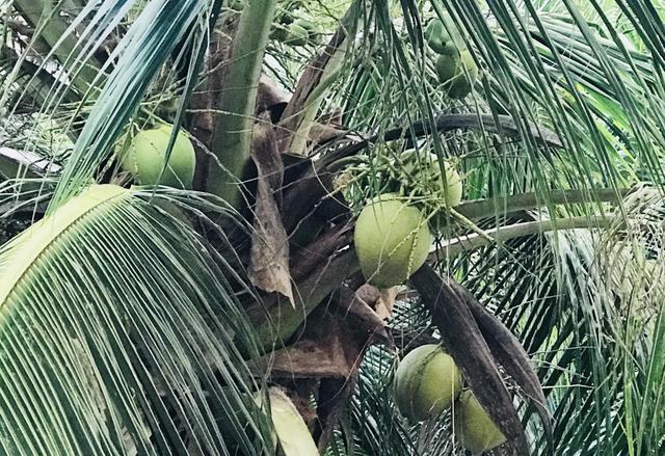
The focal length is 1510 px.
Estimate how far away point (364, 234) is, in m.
3.67
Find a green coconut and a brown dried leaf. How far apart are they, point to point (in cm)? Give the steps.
Green coconut: at (391, 240), depth ≈ 363.8 cm
Brown dried leaf: at (269, 218), depth ≈ 385.4 cm
Difference across the image ≈ 30.7 cm
Depth difference = 385.4 - 363.8 = 21.6 cm
Straight-line distance = √(difference across the image² + depth difference²) = √(30.7² + 21.6²) = 37.5 cm
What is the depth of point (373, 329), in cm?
418.3
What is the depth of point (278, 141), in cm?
405.4
